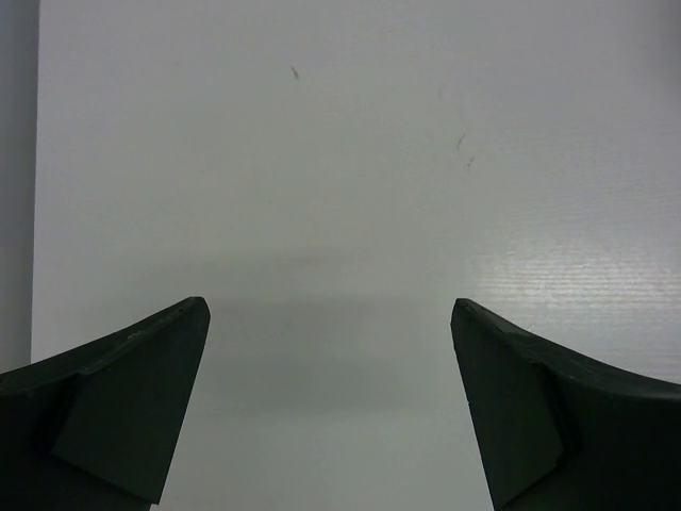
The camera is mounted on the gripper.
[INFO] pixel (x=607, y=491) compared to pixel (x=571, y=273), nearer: pixel (x=607, y=491)
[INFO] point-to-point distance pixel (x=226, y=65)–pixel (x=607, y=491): 35 cm
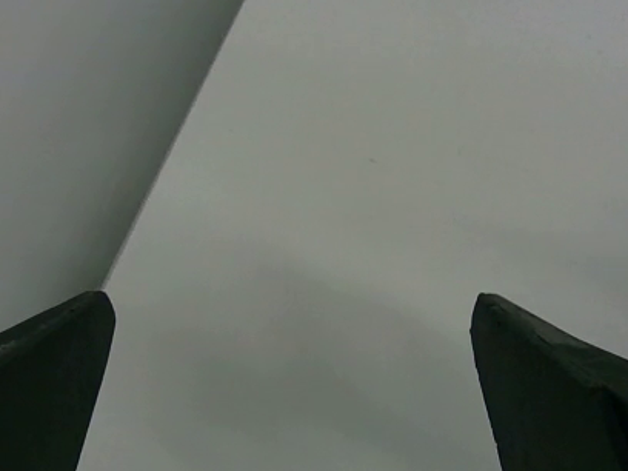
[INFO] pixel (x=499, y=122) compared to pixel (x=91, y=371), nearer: pixel (x=91, y=371)
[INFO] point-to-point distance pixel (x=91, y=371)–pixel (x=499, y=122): 25 cm
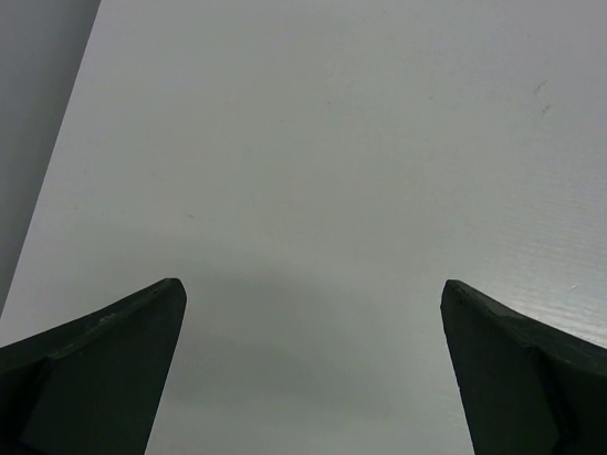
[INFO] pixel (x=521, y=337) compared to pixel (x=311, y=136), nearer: pixel (x=521, y=337)
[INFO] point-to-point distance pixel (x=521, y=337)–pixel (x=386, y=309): 19 cm
